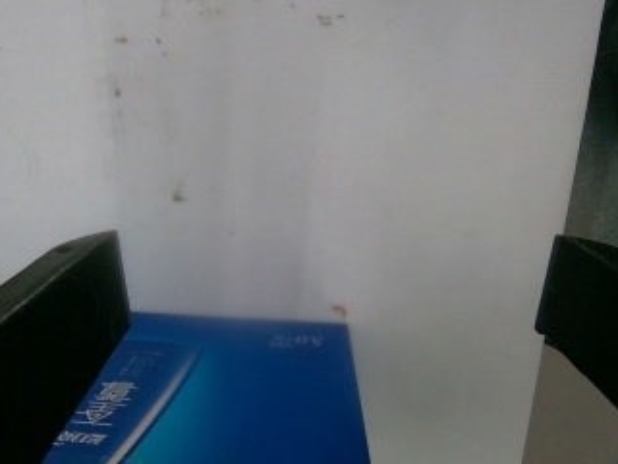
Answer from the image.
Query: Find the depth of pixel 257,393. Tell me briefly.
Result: Measured from the camera, pixel 257,393 is 215 mm away.
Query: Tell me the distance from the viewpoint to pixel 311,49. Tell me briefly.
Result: Pixel 311,49 lies at roughly 256 mm from the camera.
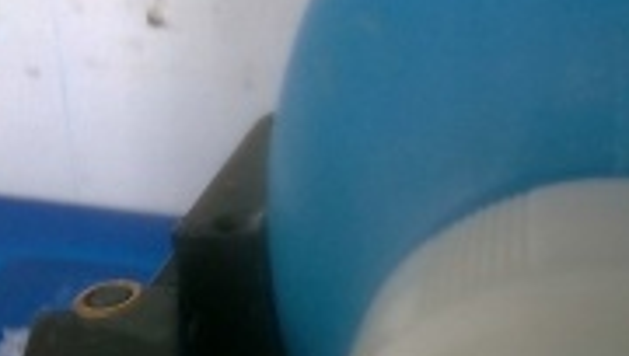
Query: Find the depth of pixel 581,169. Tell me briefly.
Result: Measured from the camera, pixel 581,169 is 74 mm away.
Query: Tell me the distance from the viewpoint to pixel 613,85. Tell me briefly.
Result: Pixel 613,85 lies at roughly 73 mm from the camera.
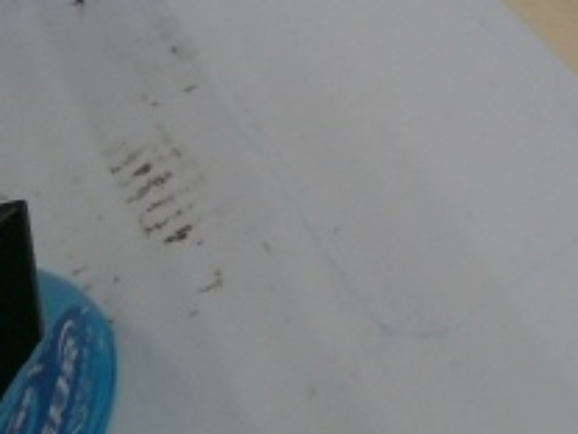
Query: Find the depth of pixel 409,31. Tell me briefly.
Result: Measured from the camera, pixel 409,31 is 388 mm away.
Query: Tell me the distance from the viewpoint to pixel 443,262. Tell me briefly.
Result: Pixel 443,262 lies at roughly 325 mm from the camera.
